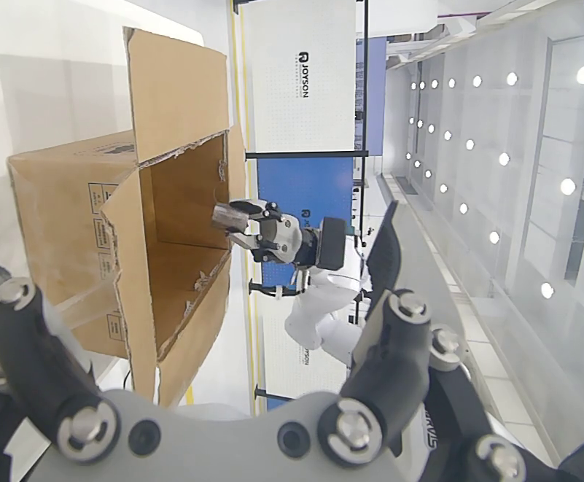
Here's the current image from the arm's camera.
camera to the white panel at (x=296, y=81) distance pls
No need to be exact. 305 cm.
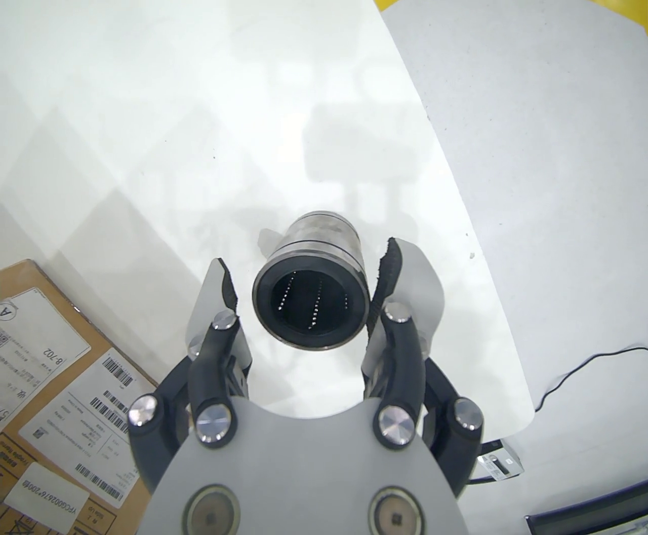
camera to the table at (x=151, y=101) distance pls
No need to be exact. 14 cm.
